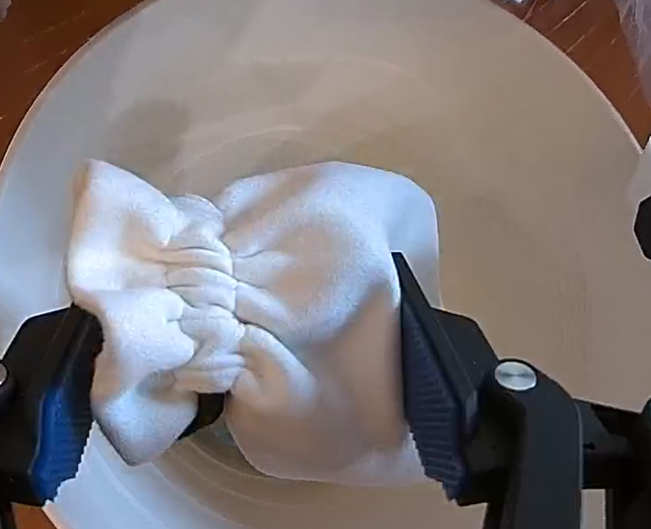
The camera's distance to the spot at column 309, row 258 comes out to 0.100 m.
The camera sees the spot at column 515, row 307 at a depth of 0.283 m.
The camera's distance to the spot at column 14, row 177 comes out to 0.157 m.
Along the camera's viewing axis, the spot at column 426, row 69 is 0.242 m out.
